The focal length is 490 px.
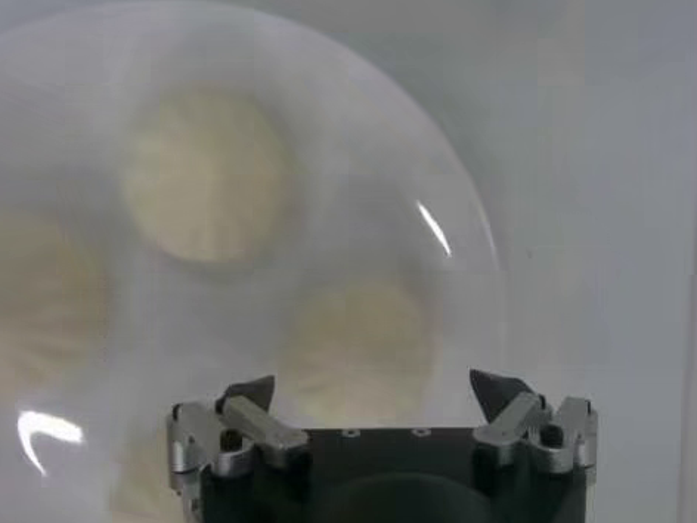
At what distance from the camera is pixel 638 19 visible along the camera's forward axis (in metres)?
0.34

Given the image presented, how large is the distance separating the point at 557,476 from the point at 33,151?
0.796ft

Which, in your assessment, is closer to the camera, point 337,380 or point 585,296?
point 337,380

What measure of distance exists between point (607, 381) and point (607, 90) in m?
0.20

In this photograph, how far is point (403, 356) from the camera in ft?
0.89

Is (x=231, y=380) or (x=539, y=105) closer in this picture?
(x=231, y=380)

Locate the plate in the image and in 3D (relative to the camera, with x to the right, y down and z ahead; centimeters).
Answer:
[468, 256], at (6.8, -0.3, 27.3)

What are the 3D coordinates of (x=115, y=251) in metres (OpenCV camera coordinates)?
(-0.109, -0.004, 0.228)

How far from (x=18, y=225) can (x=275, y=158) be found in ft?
0.39

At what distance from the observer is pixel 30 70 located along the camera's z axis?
0.21m

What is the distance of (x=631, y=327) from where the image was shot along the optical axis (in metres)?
0.34

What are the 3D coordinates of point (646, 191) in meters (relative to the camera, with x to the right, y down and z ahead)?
(0.211, -0.050, 0.341)

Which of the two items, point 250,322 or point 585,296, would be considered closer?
point 250,322

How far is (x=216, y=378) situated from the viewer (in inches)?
9.46

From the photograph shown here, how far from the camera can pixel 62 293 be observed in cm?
22.0

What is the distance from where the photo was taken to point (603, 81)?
331 mm

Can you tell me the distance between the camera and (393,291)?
27.0 cm

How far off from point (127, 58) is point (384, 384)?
205 mm
